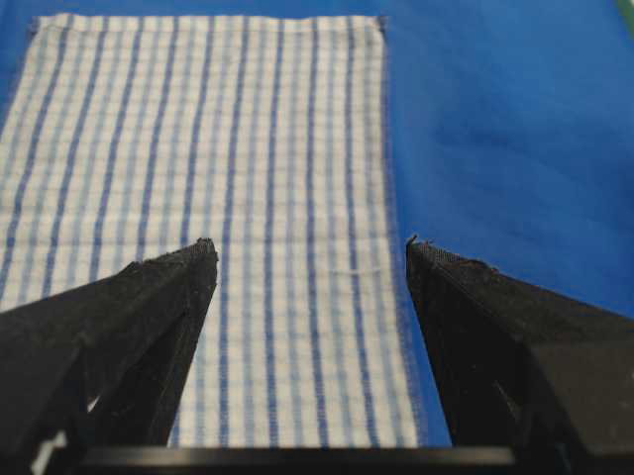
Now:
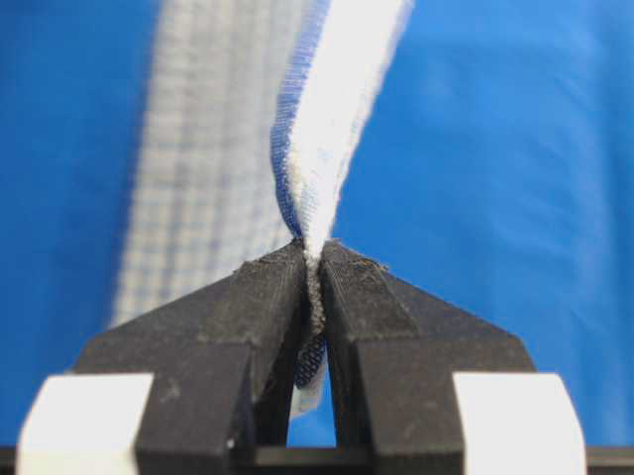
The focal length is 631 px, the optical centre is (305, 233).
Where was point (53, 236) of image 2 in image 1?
out of view
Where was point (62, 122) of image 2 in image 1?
out of view
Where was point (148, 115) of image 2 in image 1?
out of view
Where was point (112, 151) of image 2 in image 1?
out of view
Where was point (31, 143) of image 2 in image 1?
out of view
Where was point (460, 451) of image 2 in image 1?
on the gripper
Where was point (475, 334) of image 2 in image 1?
on the gripper
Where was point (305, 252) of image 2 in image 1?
moved
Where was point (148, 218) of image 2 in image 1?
out of view
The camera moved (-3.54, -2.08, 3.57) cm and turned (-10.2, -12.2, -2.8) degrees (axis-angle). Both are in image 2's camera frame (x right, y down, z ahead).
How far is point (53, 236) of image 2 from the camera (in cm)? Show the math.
Match in image 1: out of view, so can't triangulate
Depth ≈ 38.1 cm
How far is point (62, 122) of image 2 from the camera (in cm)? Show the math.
Match in image 1: out of view, so can't triangulate
Depth ≈ 41.6 cm
